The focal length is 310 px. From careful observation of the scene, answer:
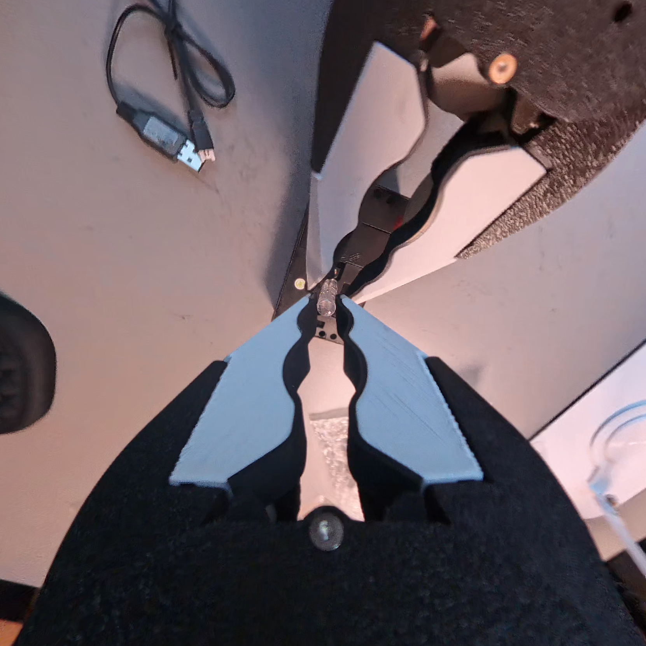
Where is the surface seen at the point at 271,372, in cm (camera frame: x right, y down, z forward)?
(-1.5, 1.4, 9.1)

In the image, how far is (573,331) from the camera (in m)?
0.25

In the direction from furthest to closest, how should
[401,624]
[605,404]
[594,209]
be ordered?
[605,404], [594,209], [401,624]

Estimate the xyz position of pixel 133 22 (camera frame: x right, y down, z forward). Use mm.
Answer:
(-97, -154, 167)

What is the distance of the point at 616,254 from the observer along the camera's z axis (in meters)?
0.23

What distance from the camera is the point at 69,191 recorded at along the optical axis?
0.20 m

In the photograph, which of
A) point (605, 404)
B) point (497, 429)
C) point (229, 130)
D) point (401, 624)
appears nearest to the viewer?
point (401, 624)

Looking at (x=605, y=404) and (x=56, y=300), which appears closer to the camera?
(x=56, y=300)

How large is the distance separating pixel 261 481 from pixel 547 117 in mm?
129

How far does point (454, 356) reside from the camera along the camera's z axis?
0.26 metres

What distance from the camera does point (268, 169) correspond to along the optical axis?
0.20 meters

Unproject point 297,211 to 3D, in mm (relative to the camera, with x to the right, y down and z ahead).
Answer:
(-16, -73, 208)

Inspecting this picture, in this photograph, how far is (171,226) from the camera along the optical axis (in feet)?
0.69

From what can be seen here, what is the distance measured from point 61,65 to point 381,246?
0.20 meters

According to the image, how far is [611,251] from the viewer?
0.739 ft

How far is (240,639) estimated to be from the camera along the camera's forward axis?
0.04 metres

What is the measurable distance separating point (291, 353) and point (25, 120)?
0.22m

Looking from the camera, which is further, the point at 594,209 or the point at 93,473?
the point at 93,473

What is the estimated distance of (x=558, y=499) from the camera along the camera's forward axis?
0.192 feet

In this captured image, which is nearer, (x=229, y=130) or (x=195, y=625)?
(x=195, y=625)

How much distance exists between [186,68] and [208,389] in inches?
6.92

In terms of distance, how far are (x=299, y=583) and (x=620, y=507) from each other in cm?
49.9

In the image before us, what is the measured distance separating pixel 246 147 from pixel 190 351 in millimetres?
151
